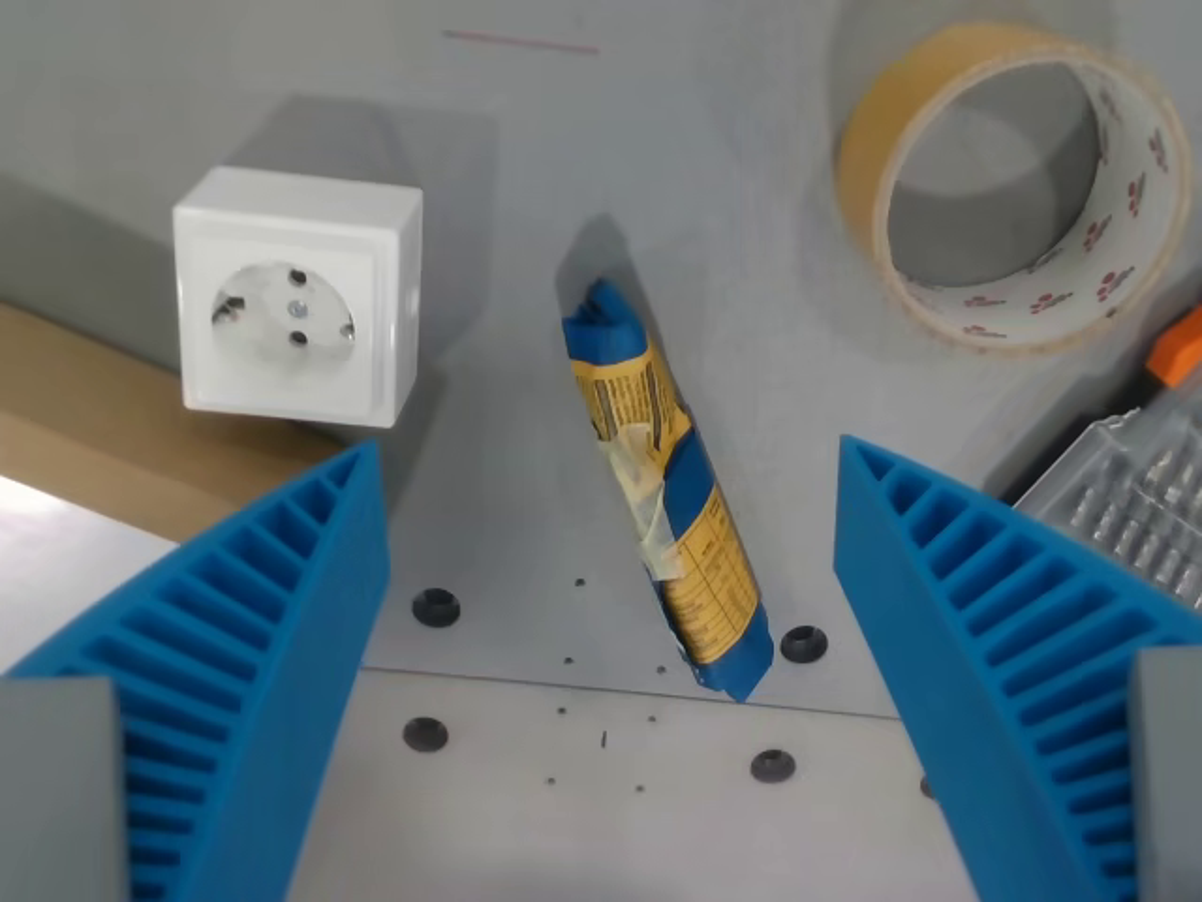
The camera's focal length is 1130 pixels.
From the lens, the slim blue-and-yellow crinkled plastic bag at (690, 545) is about 37.6 cm away.
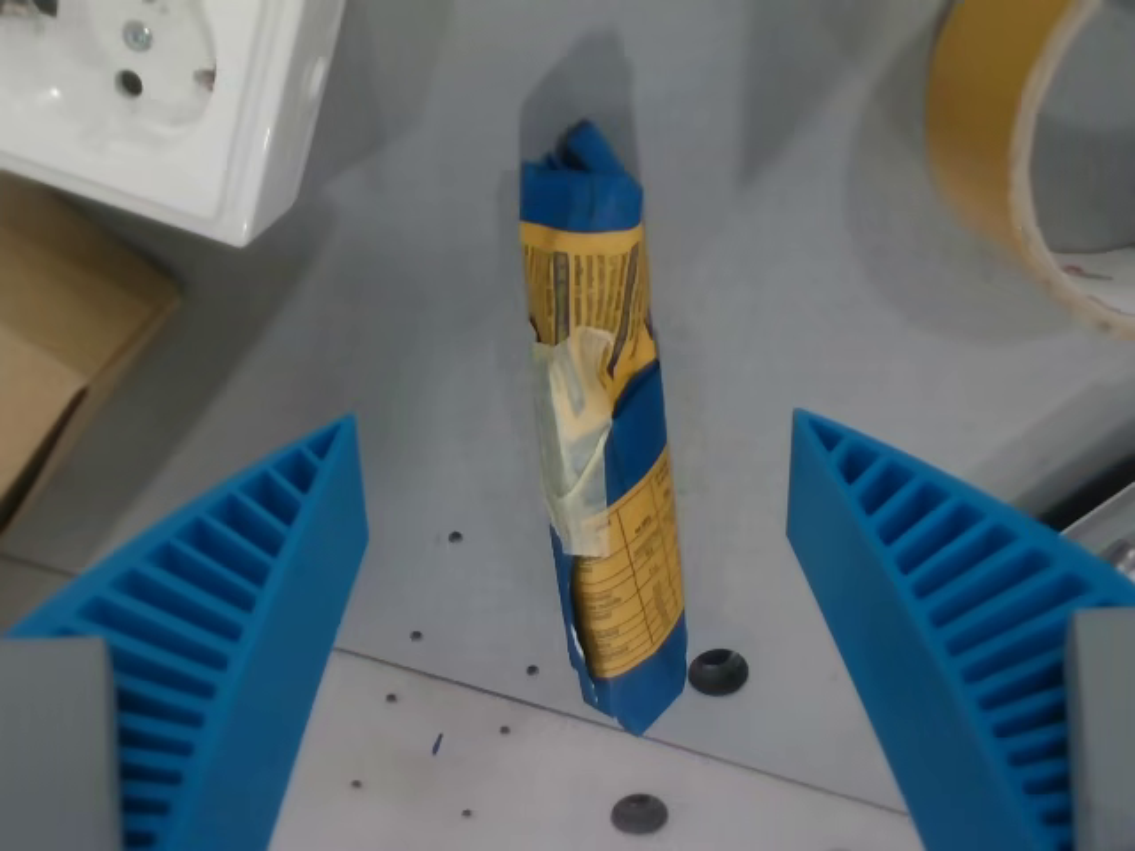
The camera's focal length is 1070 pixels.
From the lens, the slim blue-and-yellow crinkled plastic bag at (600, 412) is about 24.5 cm away.
